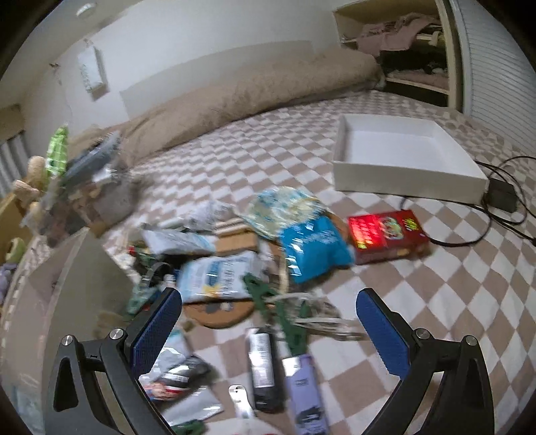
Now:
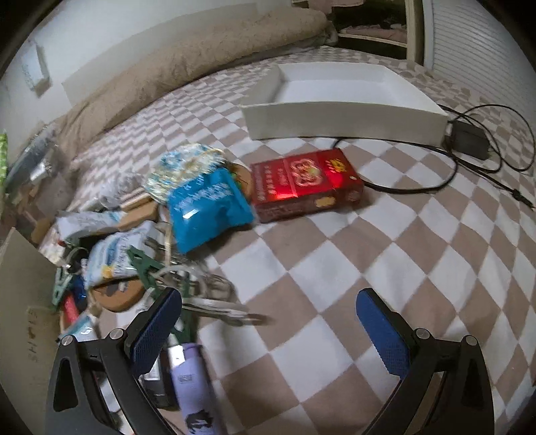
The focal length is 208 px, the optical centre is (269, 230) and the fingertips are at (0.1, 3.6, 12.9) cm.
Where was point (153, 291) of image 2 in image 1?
[263, 313]
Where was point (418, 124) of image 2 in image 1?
[464, 187]
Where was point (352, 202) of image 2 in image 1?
[419, 253]
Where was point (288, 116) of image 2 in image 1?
[369, 175]
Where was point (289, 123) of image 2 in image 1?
[369, 181]
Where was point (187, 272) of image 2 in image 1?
[303, 299]
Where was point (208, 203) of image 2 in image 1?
[322, 245]
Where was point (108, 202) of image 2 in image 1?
[195, 224]
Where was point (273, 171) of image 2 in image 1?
[367, 225]
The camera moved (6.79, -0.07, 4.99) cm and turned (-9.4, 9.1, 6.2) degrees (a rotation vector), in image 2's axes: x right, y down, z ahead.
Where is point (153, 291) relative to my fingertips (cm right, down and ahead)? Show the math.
Match in image 1: (263, 313)
Lens distortion: too large to triangulate
Depth ≈ 14.1 cm
Right of the camera ≈ -9.3 cm
Down from the camera ≈ 4.8 cm
From the fingertips = (right, down, depth) - fingertips = (-9.3, 4.8, 14.1) - (0.1, 3.6, 12.9) = (-9.4, 1.2, 1.2) cm
Between the fingers? no
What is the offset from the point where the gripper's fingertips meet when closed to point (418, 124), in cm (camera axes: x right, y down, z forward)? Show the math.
Match in image 1: (464, 187)
Lens distortion: too large to triangulate
Depth ≈ 17.9 cm
Right of the camera ≈ 18.2 cm
Down from the camera ≈ -12.9 cm
From the fingertips = (right, down, depth) - fingertips = (18.2, -12.9, 17.9) - (0.1, 3.6, 12.9) = (18.1, -16.5, 5.0) cm
Between the fingers? no
